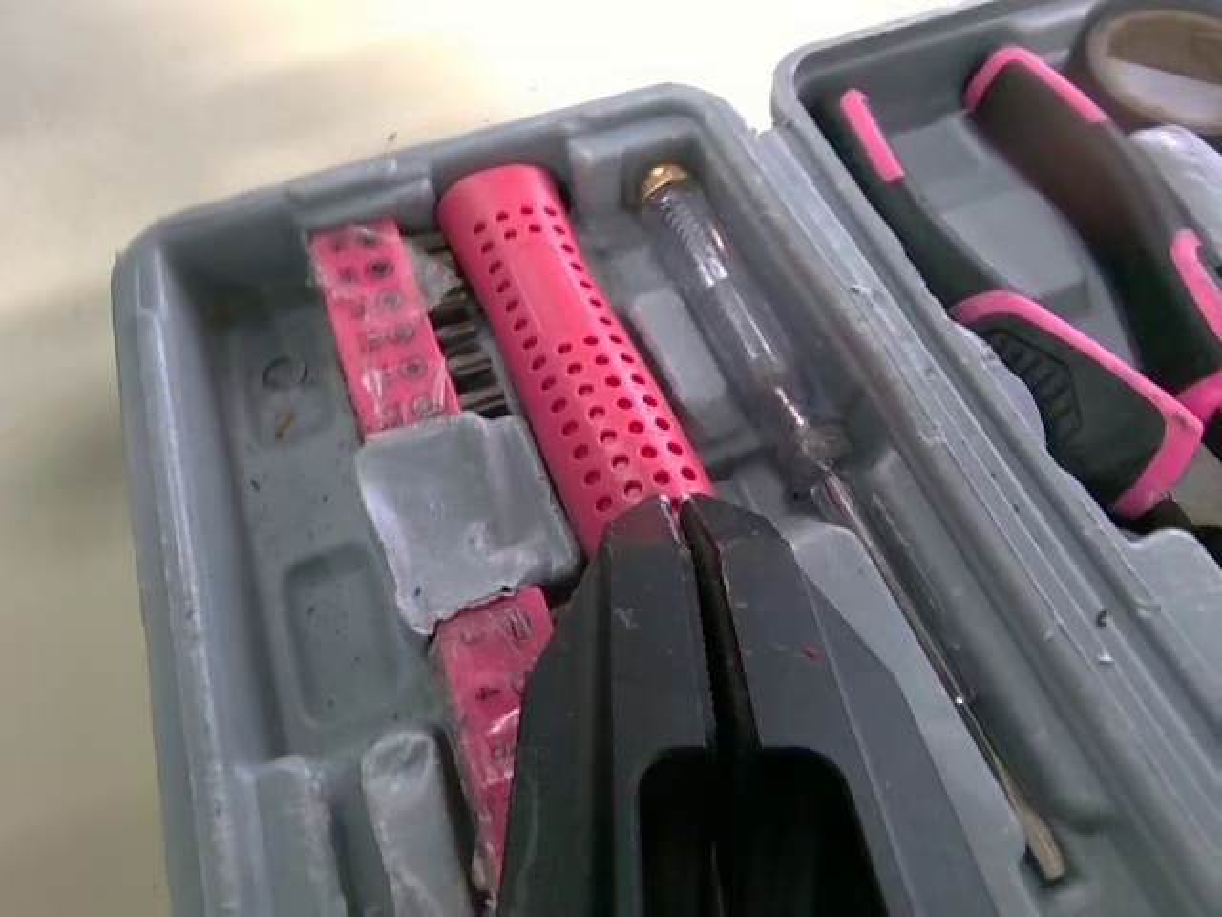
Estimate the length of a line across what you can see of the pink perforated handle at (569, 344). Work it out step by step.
Physical span: about 2.0 cm
Edges: (510, 376), (617, 320)
Span in pixels = sqrt((617 - 510)^2 + (376 - 320)^2) = 121 px
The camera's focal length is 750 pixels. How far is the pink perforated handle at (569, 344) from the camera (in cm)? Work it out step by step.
Distance = focal length * physical span / span in pixels = 750 * 2.0 / 121 = 12.4 cm
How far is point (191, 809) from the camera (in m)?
0.093
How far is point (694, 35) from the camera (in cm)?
17.9
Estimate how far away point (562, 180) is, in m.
0.146
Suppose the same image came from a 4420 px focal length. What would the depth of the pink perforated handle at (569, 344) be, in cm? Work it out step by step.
Distance = focal length * physical span / span in pixels = 4420 * 2.0 / 121 = 73.1 cm
